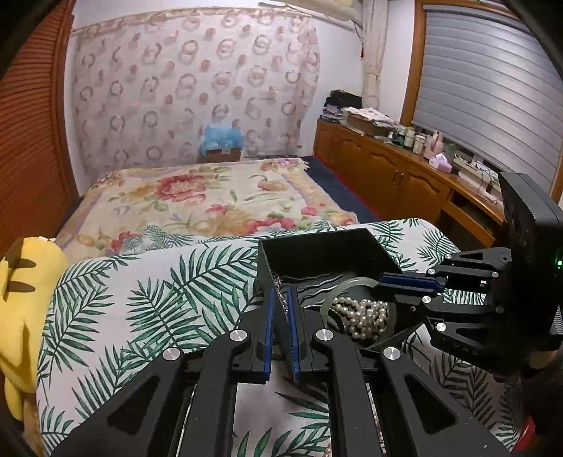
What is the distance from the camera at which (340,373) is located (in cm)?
5.5

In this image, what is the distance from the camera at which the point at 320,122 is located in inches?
76.92

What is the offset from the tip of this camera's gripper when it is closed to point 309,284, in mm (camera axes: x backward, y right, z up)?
(-105, 32, -15)

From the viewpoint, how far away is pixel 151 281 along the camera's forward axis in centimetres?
21.0

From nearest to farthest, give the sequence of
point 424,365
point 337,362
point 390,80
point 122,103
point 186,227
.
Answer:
point 337,362 < point 424,365 < point 186,227 < point 122,103 < point 390,80

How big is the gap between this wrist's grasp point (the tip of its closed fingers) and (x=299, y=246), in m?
0.094

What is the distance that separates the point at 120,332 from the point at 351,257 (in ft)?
0.885

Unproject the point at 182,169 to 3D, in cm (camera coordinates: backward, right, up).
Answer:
(-111.9, -57.3, 40.5)

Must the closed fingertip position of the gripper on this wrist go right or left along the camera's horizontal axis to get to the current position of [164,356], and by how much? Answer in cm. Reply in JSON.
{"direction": "left", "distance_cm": 3.9}

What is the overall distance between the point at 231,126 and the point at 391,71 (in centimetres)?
162.2

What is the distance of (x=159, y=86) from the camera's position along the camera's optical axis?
4.040 feet

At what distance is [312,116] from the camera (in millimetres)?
1939

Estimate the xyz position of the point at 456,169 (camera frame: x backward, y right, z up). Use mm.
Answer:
(-1146, 1291, 515)

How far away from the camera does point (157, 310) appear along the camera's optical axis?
185 mm

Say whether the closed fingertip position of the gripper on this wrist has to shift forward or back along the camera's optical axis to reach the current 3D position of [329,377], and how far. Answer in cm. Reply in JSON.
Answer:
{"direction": "back", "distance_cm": 7.3}

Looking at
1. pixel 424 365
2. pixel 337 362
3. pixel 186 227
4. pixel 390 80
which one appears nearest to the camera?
pixel 337 362

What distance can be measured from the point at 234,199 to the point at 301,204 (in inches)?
11.71

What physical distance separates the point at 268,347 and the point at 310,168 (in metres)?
1.339

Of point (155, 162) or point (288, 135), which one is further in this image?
point (288, 135)

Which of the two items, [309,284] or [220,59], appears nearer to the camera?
[309,284]

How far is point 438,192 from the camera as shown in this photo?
1.025 meters

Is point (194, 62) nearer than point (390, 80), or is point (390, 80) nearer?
point (194, 62)

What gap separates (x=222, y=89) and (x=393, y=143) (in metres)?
1.499

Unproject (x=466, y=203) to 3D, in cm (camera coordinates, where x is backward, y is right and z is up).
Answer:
(-93.9, 111.7, 21.6)

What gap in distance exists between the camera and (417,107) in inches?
53.22

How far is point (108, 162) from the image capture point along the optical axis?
4.571 feet

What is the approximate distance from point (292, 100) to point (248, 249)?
198.2 cm
